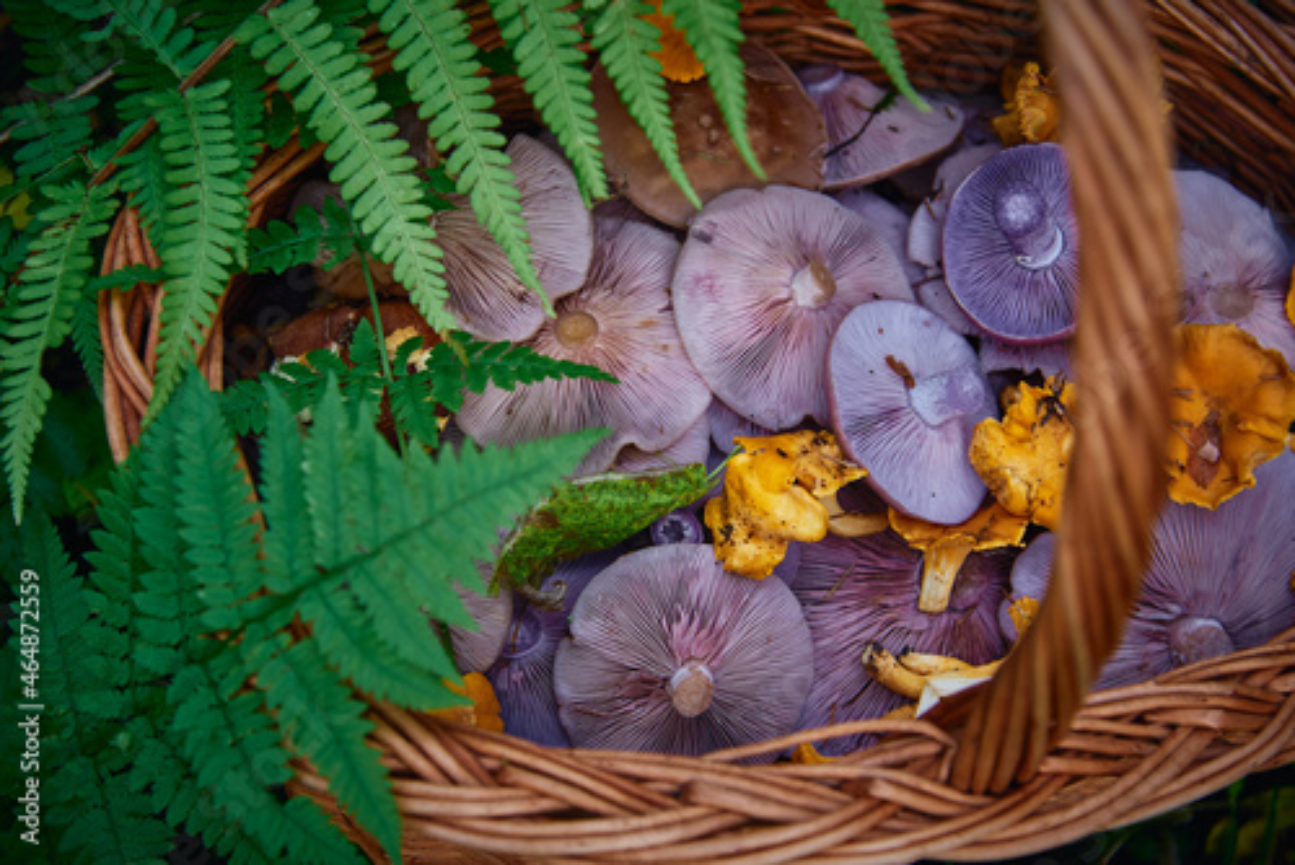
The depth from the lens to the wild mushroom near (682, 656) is 0.330 m.
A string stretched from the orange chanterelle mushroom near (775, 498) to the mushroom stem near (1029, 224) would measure 0.125 m.
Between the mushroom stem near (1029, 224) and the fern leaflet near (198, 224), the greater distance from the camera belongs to the mushroom stem.
